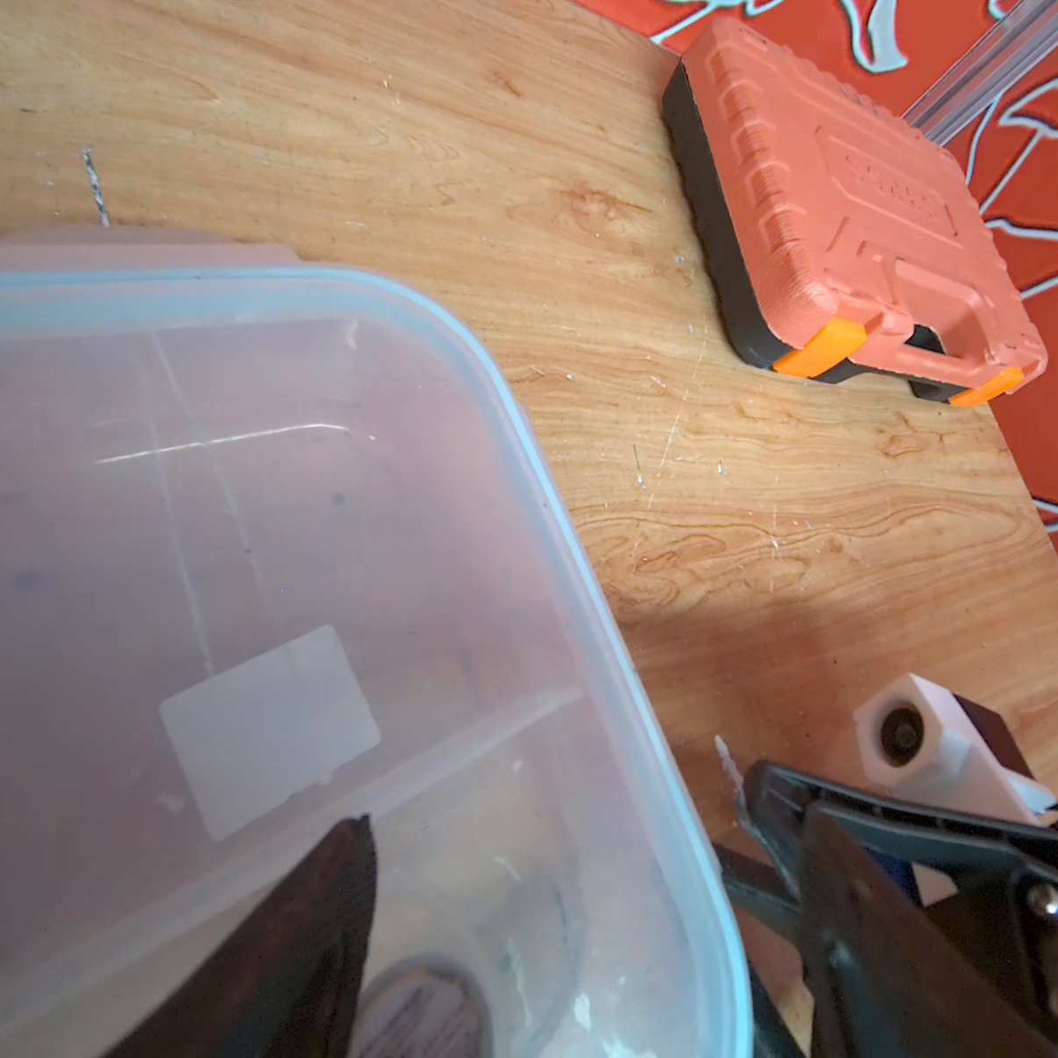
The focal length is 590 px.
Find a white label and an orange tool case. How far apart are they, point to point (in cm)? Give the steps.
White label: pixel (265, 729), depth ~ 15.5 cm
Orange tool case: pixel (859, 273), depth ~ 30.3 cm
Difference across the image ~ 28.2 cm
Depth difference = 30.3 - 15.5 = 14.8 cm
Distance = sqrt(difference across the image**2 + depth difference**2) = sqrt(28.2**2 + 14.8**2) = 31.8 cm
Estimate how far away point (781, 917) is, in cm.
15.7
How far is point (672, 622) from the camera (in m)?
0.24
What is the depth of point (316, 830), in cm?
15.3
